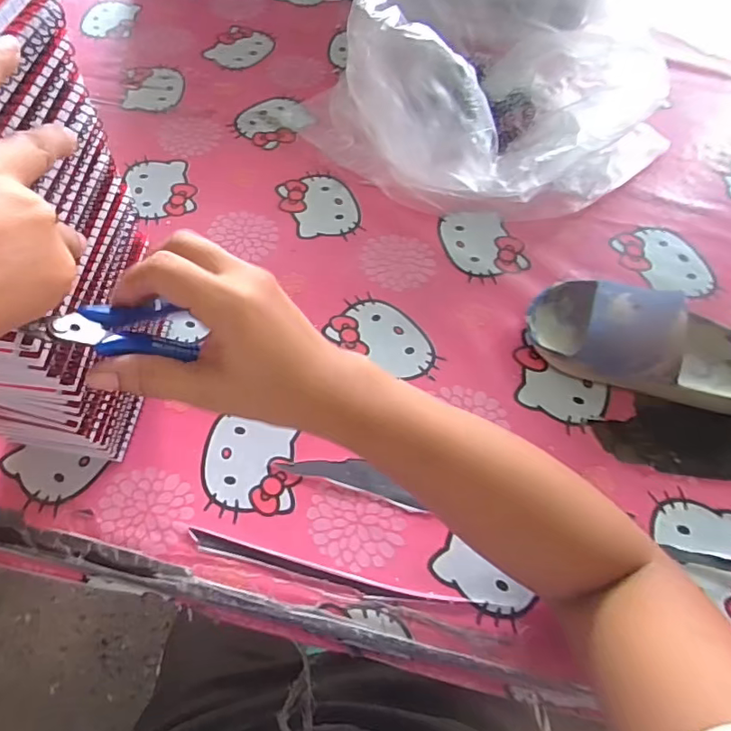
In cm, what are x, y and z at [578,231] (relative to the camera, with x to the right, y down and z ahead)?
(19.2, -12.9, 52.9)

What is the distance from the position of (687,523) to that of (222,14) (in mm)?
721

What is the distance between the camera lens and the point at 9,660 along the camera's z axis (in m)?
1.02

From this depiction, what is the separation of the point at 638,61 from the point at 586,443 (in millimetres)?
365

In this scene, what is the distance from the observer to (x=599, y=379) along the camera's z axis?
0.47m

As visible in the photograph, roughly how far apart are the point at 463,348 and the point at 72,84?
34.5 cm

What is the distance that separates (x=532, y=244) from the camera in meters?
0.52

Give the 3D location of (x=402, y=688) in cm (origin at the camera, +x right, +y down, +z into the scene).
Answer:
(2.6, 28.1, 50.3)

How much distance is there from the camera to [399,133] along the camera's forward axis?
493 mm

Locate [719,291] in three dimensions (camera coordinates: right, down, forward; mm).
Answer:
(311, -71, 536)

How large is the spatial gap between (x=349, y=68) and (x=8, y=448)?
0.48 meters

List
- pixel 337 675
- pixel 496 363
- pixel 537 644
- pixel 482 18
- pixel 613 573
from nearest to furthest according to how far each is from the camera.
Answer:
pixel 613 573, pixel 537 644, pixel 496 363, pixel 337 675, pixel 482 18

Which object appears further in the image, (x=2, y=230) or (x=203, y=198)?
(x=203, y=198)

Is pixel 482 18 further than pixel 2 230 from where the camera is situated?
Yes

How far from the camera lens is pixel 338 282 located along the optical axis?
47.7cm

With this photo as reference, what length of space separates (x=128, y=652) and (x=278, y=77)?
109.3 centimetres

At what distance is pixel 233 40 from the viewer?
0.61 metres

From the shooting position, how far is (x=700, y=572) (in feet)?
1.35

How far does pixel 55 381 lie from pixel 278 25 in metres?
0.57

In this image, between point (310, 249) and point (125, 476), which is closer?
point (125, 476)

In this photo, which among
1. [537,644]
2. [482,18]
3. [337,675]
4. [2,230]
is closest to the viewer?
[2,230]

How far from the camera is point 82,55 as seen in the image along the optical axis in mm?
564

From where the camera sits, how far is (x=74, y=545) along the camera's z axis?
348 millimetres
